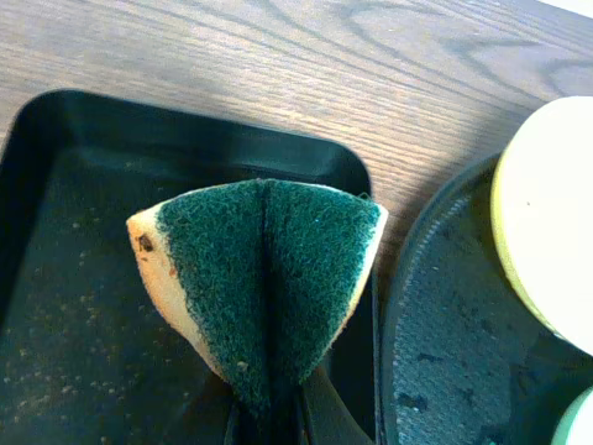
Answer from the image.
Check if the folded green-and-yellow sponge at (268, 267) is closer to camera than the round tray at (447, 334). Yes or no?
Yes.

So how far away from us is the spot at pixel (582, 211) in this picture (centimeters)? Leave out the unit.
31.6

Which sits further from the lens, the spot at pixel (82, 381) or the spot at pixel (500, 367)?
spot at pixel (500, 367)

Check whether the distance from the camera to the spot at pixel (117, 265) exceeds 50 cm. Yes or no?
No.

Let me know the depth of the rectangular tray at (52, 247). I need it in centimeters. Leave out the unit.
20.3

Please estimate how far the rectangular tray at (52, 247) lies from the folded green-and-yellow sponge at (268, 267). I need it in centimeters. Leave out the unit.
17.0

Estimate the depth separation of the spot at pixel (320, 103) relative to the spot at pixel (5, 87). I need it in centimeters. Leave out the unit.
7.1

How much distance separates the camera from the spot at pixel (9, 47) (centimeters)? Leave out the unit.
23.6

